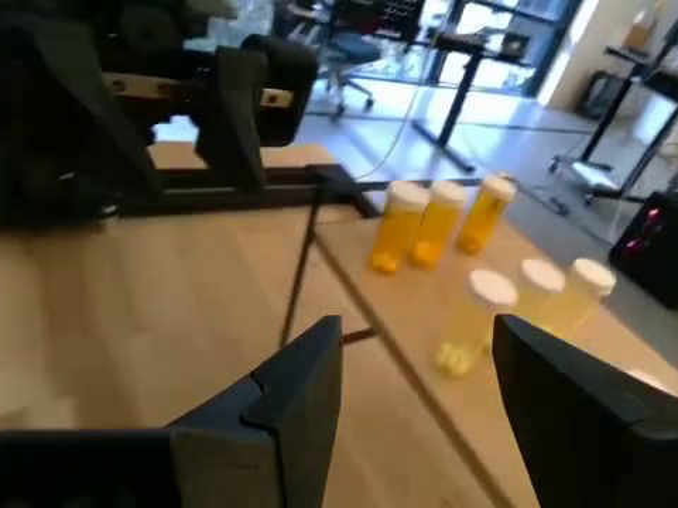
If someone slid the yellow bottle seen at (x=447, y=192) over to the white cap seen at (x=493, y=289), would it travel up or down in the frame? down
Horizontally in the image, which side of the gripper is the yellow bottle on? right
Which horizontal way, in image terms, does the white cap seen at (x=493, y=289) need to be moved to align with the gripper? left
